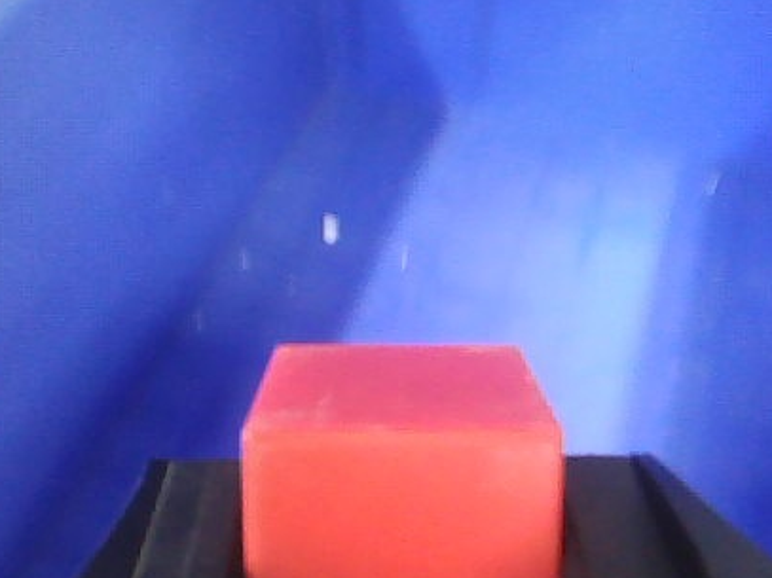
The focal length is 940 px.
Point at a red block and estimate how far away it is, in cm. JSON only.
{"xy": [404, 465], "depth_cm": 9.5}
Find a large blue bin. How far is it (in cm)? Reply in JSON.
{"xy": [152, 114], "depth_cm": 33.7}
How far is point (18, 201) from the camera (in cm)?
27.9
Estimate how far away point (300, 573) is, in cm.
9.8
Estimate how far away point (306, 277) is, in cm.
40.4
